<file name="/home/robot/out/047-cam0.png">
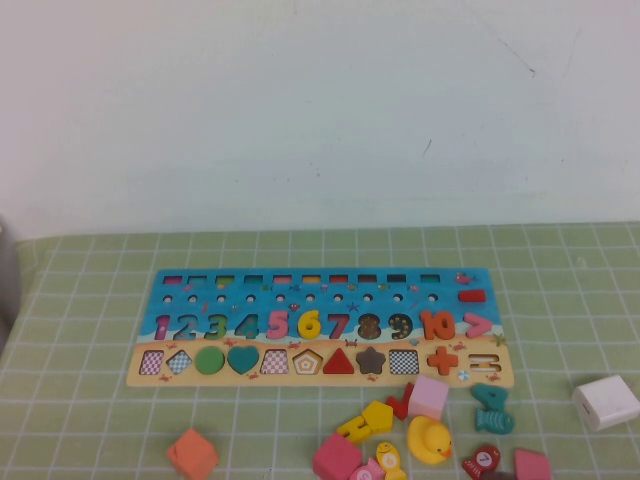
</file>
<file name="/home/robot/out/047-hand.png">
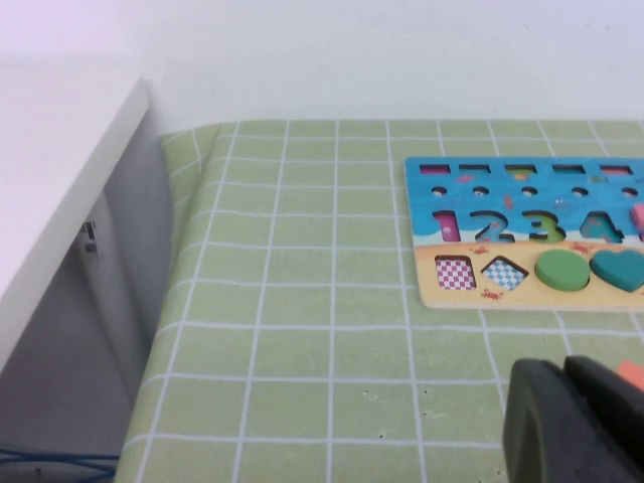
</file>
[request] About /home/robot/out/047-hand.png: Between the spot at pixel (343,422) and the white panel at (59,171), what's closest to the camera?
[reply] spot at pixel (343,422)
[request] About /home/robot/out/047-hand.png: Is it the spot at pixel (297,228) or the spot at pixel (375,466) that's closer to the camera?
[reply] spot at pixel (375,466)
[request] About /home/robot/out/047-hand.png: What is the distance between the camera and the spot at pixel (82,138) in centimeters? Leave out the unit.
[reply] 50.8
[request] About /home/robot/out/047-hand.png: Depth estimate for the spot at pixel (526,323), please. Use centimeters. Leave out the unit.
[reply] 39.5
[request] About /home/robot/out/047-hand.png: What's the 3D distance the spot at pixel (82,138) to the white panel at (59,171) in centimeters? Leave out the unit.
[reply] 5.0
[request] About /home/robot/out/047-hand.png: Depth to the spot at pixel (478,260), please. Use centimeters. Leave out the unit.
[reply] 43.9
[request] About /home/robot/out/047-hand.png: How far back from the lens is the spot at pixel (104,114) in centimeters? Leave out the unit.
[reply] 53.9
